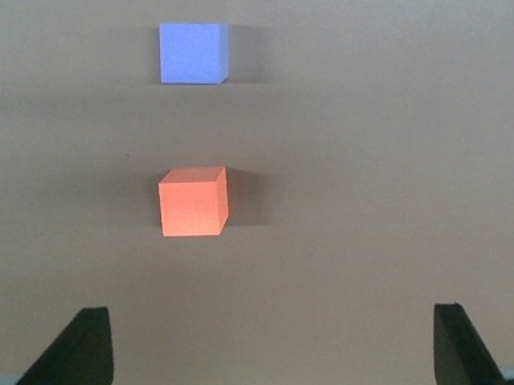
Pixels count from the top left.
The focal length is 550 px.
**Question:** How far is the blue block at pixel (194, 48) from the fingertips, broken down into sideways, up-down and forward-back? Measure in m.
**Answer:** Left 0.100 metres; up 0.081 metres; forward 0.396 metres.

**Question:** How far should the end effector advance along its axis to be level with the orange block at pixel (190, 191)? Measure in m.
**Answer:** Roughly 0.413 metres.

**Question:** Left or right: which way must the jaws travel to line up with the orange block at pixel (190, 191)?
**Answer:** Left.

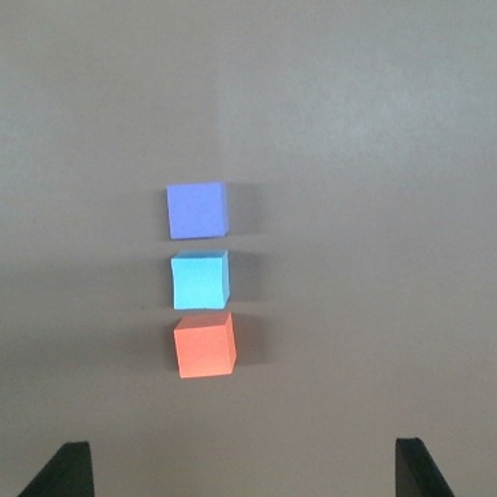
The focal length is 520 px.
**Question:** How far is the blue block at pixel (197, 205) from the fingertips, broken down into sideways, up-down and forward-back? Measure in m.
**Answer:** Left 0.075 metres; up 0.074 metres; forward 0.419 metres.

